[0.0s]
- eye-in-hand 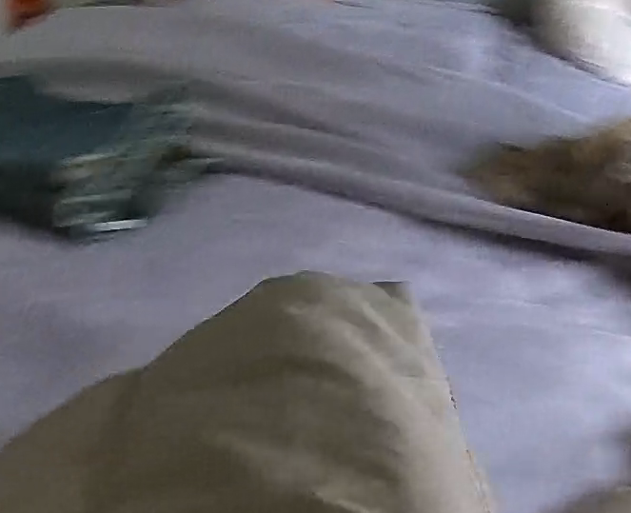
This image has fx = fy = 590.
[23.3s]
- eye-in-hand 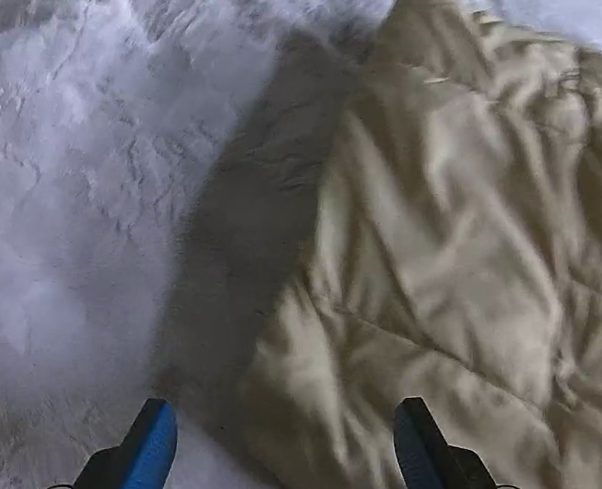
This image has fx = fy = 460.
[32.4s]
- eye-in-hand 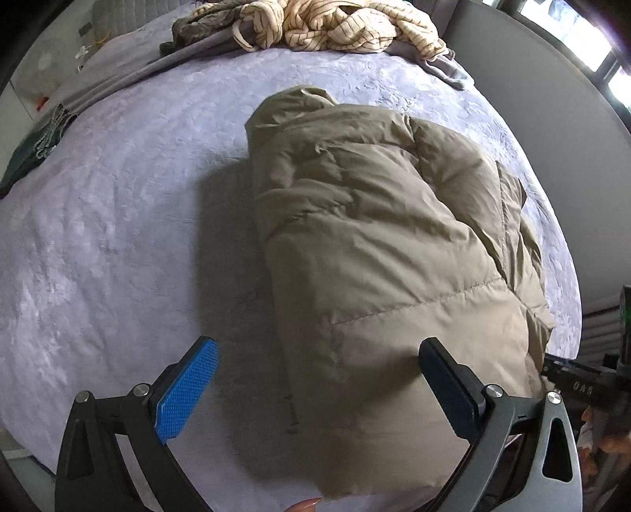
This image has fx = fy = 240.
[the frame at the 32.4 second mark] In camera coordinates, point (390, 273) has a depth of 12.5 cm.
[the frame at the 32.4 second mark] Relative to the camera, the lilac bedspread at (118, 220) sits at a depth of 24.0 cm.
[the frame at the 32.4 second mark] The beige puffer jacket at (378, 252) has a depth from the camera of 12.9 cm.
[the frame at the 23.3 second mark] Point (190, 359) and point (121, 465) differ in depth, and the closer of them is point (121, 465).
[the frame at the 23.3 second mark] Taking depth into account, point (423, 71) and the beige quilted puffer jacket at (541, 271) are 11.1 cm apart.
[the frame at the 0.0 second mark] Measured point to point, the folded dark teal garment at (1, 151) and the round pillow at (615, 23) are 119.8 cm apart.
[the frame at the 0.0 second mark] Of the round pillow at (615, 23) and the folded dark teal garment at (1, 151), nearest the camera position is the folded dark teal garment.
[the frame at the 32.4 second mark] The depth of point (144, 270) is 22.2 cm.
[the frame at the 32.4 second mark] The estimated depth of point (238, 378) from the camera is 19.6 cm.
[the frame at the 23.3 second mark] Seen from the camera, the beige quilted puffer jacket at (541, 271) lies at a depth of 18.9 cm.
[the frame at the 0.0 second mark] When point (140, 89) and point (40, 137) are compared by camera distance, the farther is point (140, 89).
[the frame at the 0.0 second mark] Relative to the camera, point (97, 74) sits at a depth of 70.2 cm.
